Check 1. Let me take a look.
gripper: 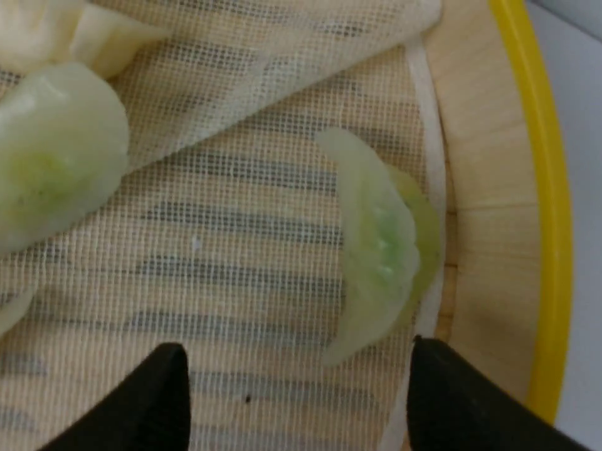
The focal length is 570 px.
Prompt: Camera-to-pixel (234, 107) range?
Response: 0.160 metres

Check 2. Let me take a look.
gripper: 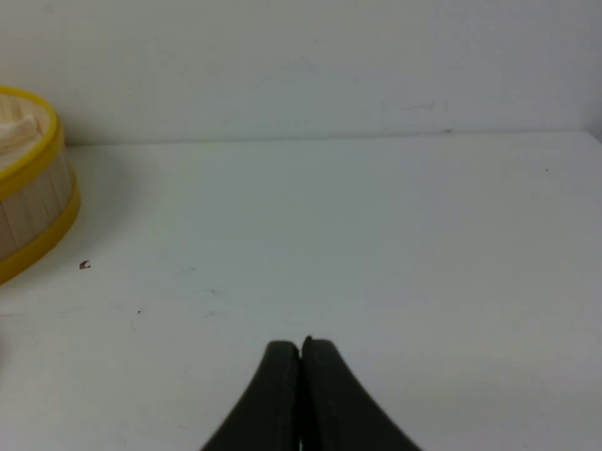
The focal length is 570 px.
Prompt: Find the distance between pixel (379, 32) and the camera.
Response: 0.491 metres

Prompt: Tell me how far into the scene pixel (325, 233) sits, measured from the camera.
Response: 0.421 metres

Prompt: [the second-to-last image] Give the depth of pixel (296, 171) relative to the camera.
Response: 0.166 metres

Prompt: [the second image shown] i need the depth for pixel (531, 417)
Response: 0.296 metres

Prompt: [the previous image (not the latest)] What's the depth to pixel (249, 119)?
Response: 0.162 metres

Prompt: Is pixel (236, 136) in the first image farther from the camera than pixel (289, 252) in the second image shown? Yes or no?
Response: no

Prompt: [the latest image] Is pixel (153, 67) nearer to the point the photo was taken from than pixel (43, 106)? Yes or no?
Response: no

